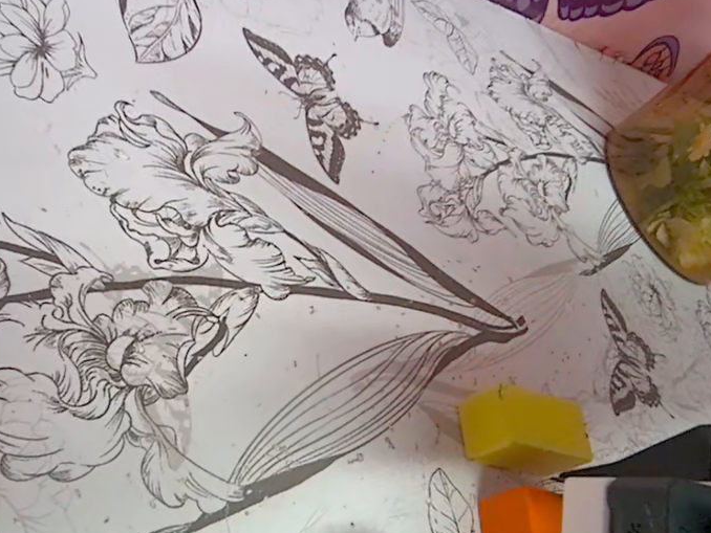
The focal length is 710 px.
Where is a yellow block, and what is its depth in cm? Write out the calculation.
Pixel: (522, 428)
Opposite edges: (459, 418), (588, 441)
Size in the image = √((588 − 459)² + (441 − 418)²) = 131 px
Real size ≈ 6.6 cm
Distance from the camera = focal length × real size ÷ size in the image = 710 × 6.6 ÷ 131 = 35.8 cm
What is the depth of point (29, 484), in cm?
23.8
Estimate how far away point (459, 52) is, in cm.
52.0
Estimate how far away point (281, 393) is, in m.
0.309
